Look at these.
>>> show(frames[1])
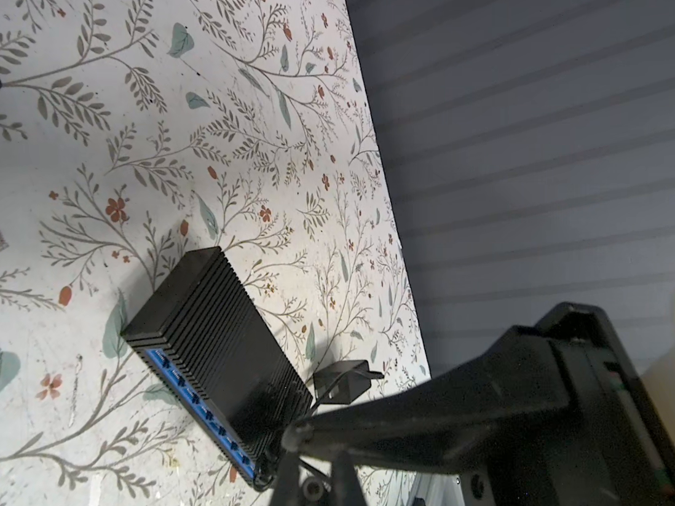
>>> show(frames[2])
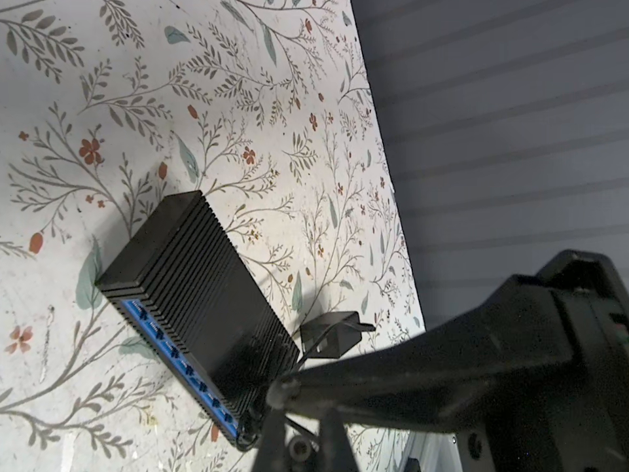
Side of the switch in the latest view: left.
